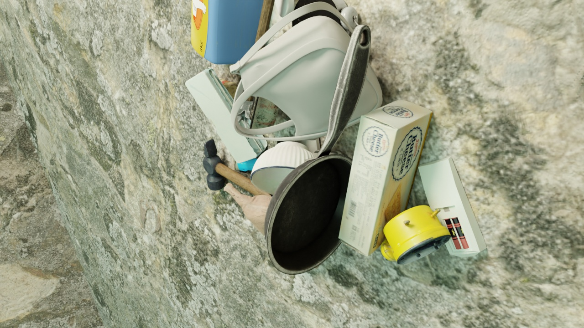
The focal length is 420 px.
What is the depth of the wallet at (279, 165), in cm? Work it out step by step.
Edge pixels: (273, 147), (274, 193)
True size: about 8.5 cm
Size in the image = sqrt((274 - 273)^2 + (193 - 147)^2) = 46 px
Depth = focal length * true size / size in the image = 420 * 8.5 / 46 = 77.6 cm
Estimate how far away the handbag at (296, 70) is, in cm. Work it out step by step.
Edge pixels: (230, 70), (373, 71)
True size: about 20.7 cm
Size in the image = sqrt((373 - 230)^2 + (71 - 70)^2) = 143 px
Depth = focal length * true size / size in the image = 420 * 20.7 / 143 = 60.8 cm
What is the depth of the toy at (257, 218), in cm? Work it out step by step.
Edge pixels: (230, 183), (301, 272)
True size: about 20.9 cm
Size in the image = sqrt((301 - 230)^2 + (272 - 183)^2) = 114 px
Depth = focal length * true size / size in the image = 420 * 20.9 / 114 = 77.0 cm
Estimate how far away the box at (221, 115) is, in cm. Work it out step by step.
Edge pixels: (196, 74), (255, 158)
True size: about 20.5 cm
Size in the image = sqrt((255 - 196)^2 + (158 - 74)^2) = 103 px
Depth = focal length * true size / size in the image = 420 * 20.5 / 103 = 83.6 cm
